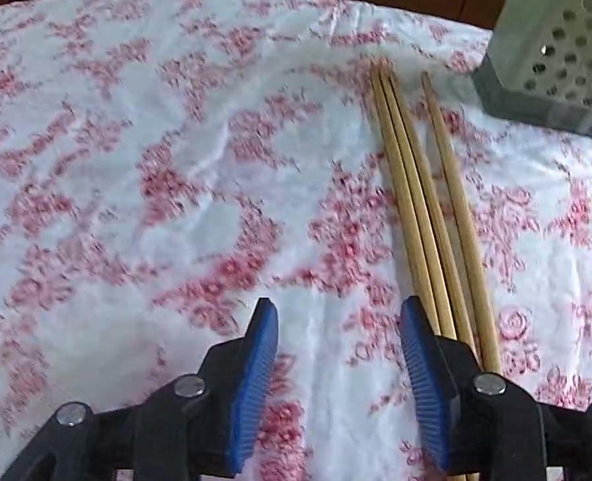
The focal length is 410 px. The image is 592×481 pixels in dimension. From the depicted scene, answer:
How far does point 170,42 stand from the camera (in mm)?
261

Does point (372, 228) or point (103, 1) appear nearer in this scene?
point (372, 228)

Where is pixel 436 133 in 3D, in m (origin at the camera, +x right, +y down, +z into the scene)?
(0.082, -0.063, 0.223)

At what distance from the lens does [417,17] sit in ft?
1.01

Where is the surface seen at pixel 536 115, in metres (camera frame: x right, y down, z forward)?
(0.165, -0.086, 0.236)

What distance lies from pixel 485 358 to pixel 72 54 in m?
0.33

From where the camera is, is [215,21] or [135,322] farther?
[215,21]

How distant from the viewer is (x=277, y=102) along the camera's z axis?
230 mm

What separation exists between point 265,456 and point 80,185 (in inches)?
6.12

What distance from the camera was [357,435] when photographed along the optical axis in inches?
5.38

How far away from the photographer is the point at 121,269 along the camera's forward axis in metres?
0.17

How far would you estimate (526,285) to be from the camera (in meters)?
0.17

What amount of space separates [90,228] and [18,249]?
42 mm

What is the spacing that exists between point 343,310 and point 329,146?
93 mm

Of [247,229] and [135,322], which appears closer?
[135,322]

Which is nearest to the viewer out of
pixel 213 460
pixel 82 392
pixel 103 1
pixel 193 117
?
pixel 213 460

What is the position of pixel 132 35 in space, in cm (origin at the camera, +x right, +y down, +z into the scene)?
(-13.0, -15.4, 26.6)

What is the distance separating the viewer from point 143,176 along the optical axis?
0.636 feet

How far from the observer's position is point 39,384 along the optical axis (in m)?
0.14

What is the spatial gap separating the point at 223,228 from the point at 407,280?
8.5 centimetres

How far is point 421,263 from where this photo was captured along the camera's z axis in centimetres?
17.2

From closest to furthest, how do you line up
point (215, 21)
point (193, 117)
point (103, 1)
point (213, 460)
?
point (213, 460) < point (193, 117) < point (215, 21) < point (103, 1)

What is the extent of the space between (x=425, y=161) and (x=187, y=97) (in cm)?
14.4
